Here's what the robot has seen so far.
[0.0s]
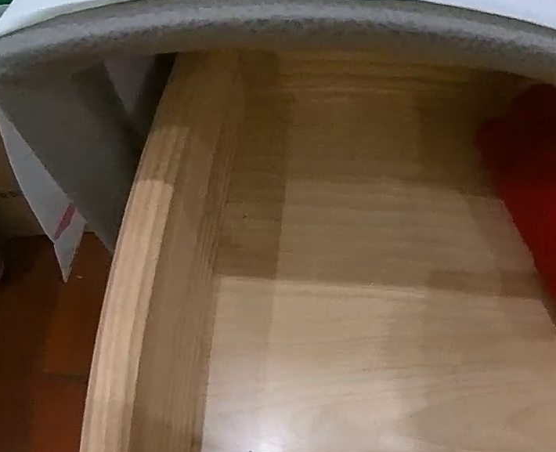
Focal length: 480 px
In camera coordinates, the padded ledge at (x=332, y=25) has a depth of 9.4 centimetres.
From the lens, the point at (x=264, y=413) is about 17.4 centimetres away.
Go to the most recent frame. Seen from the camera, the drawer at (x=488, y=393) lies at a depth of 17.2 centimetres.
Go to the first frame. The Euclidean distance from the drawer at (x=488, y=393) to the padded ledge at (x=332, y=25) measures 15.3 centimetres.
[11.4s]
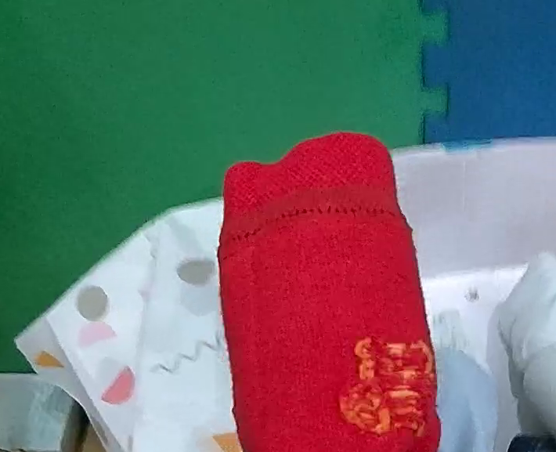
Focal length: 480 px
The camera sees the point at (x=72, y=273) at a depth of 49.7 centimetres.
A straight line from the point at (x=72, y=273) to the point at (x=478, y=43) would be 46.2 centimetres long.
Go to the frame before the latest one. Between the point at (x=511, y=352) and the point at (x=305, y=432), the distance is 9.3 centimetres.
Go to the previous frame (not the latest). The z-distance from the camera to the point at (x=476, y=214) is 21.3 centimetres.
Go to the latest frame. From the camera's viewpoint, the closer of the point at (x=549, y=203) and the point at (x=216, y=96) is the point at (x=549, y=203).
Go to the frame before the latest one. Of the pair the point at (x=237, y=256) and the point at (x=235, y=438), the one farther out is the point at (x=237, y=256).
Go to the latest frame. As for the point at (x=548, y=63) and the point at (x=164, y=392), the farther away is the point at (x=548, y=63).
